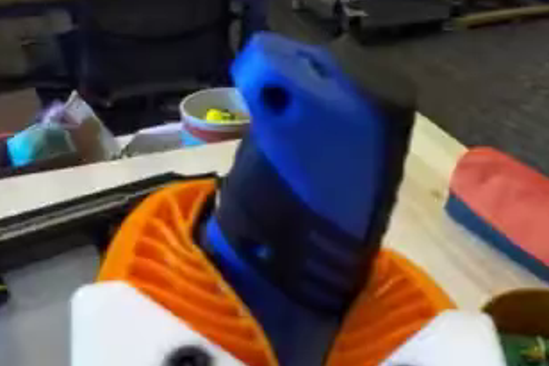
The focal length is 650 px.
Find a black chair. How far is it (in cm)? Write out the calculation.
Location: (150, 11)
Opposite edges: (79, 23), (229, 23)
Size in the image = 229 - 79 = 150 px
Real size ≈ 46.1 cm
Distance = focal length · real size / size in the image = 650 · 46.1 / 150 = 199.8 cm
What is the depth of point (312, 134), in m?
0.148
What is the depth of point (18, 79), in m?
2.396
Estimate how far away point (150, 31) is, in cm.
195.1
